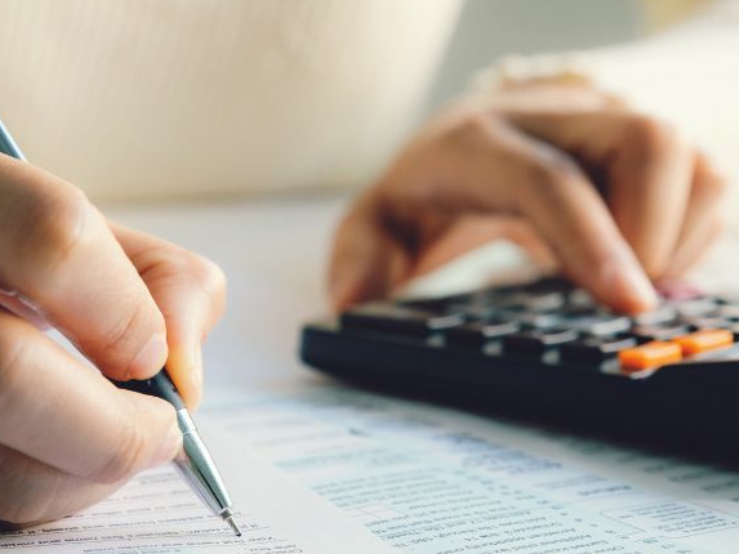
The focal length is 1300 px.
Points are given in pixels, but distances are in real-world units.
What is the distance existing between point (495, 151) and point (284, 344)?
0.12m

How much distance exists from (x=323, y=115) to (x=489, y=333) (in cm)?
38

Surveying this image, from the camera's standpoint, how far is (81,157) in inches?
27.8

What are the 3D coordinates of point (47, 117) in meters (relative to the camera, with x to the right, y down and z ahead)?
(-0.17, -0.08, 0.68)

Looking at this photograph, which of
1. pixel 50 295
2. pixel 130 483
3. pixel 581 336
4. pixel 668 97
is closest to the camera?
pixel 50 295

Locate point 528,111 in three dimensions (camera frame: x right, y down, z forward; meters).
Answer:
(0.06, -0.07, 0.54)

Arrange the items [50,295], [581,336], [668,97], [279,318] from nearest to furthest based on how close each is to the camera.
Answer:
[50,295] < [581,336] < [279,318] < [668,97]

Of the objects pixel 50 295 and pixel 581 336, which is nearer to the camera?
pixel 50 295

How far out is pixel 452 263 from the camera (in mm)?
609

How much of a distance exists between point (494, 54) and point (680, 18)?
661 mm

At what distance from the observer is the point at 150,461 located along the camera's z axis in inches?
10.1

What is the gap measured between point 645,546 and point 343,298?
238 millimetres

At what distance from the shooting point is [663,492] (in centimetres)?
32

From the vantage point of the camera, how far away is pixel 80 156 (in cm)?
71

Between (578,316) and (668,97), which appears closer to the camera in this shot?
(578,316)

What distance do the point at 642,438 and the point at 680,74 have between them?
36cm

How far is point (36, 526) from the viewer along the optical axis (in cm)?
27

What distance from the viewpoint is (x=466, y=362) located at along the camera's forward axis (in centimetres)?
39

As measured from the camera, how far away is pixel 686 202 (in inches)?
20.4

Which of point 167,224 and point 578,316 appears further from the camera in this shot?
point 167,224

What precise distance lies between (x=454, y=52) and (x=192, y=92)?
840 millimetres

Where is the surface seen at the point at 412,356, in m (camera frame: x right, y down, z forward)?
(0.01, 0.02, 0.41)

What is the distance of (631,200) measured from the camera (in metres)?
0.50
